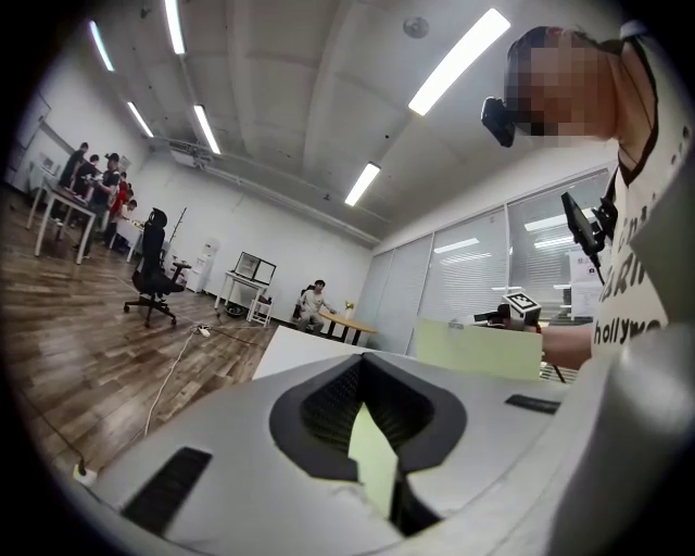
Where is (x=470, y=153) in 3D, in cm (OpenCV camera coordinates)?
(180.6, -190.3, 187.5)

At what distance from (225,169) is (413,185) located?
14.982ft

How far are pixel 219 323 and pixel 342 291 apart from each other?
8.709 feet

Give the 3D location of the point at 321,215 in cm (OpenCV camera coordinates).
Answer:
(-72.7, -136.1, 353.1)

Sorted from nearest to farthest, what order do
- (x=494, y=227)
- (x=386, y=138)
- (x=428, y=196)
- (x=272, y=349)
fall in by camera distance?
(x=272, y=349) < (x=494, y=227) < (x=386, y=138) < (x=428, y=196)

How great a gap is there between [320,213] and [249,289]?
2.326m

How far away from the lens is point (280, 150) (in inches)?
117.28

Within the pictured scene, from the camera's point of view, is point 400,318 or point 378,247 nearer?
point 400,318

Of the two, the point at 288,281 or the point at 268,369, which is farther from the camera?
the point at 288,281

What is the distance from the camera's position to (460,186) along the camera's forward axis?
2.091 metres

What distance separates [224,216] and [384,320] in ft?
13.798

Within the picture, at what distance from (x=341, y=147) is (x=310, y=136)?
2.145 feet

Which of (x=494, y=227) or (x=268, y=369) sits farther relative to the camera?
(x=494, y=227)

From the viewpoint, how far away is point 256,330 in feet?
8.044

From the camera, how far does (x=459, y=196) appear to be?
6.753ft

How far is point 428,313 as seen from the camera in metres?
1.879

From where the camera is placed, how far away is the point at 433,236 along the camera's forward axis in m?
2.303

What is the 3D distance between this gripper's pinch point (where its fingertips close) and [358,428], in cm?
29.8

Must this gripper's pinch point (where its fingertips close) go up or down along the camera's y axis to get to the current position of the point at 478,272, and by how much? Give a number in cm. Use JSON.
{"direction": "up", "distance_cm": 9.3}

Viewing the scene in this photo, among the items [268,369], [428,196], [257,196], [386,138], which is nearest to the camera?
[268,369]

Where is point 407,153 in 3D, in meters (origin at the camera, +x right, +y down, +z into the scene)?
(0.912, -2.095, 2.357)

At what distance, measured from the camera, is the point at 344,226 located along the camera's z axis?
12.161 ft

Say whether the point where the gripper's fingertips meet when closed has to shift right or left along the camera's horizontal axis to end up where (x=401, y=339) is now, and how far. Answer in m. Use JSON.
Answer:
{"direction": "right", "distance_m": 0.630}

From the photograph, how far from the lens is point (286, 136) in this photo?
2.588 m

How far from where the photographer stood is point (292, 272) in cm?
365.1

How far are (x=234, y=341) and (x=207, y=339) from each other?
0.344 meters

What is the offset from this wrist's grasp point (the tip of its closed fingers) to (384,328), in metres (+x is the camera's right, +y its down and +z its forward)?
(0.485, 0.796, 2.444)
